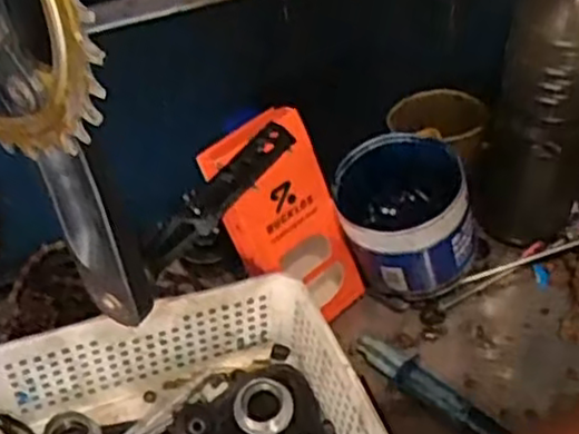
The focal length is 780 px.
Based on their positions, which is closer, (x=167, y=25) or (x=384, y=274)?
(x=167, y=25)

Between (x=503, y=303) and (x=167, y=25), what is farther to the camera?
(x=503, y=303)

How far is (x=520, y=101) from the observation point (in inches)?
21.99

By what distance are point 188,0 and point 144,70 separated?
0.196 feet

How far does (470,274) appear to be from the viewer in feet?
2.104

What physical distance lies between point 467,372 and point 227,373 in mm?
188

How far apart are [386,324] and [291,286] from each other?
4.30 inches

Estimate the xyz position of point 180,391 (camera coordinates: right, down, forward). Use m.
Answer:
(-0.084, 0.135, 0.601)

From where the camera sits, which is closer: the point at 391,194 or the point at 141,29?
the point at 141,29

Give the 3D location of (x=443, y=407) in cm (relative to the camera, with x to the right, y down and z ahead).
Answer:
(11.6, 14.4, 58.6)

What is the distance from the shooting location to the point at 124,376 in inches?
23.36

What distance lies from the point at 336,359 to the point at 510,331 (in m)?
0.174

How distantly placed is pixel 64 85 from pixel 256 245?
1.182 feet

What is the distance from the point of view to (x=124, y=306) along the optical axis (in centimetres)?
35.8

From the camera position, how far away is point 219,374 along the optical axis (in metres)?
0.614

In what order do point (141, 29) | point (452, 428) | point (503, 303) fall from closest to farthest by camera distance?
point (141, 29) → point (452, 428) → point (503, 303)

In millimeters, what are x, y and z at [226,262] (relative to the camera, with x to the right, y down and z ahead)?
(-56, 40, 689)

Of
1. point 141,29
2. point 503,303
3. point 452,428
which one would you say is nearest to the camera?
point 141,29

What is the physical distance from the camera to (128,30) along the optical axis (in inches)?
20.75

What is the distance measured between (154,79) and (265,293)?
178 millimetres

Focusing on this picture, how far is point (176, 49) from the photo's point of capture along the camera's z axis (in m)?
0.548

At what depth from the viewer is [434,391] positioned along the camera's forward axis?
1.935 feet

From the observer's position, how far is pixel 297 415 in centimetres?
58.3
